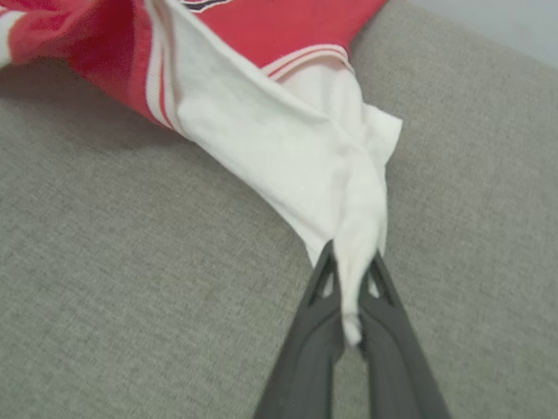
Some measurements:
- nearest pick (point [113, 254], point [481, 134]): Point [113, 254].
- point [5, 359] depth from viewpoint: 15.0 cm.
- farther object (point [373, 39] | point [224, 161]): Point [373, 39].
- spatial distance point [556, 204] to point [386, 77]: 13.2 cm.
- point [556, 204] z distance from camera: 19.2 cm.
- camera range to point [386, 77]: 23.7 cm.
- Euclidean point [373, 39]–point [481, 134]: 10.4 cm.
